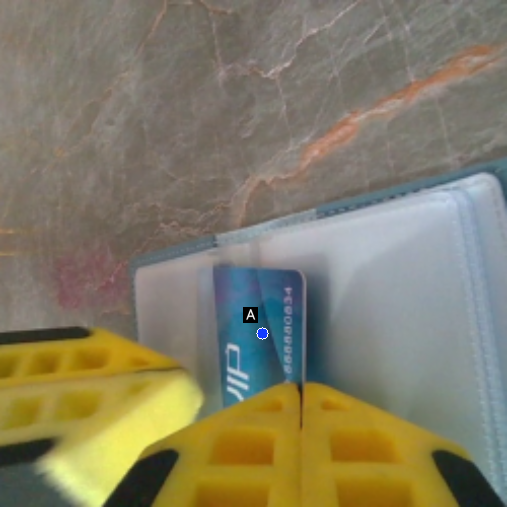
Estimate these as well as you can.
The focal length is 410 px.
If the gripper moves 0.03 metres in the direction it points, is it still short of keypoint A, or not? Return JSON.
{"answer": false}
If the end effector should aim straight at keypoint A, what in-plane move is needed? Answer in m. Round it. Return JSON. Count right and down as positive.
{"right_m": -0.01, "down_m": -0.01}
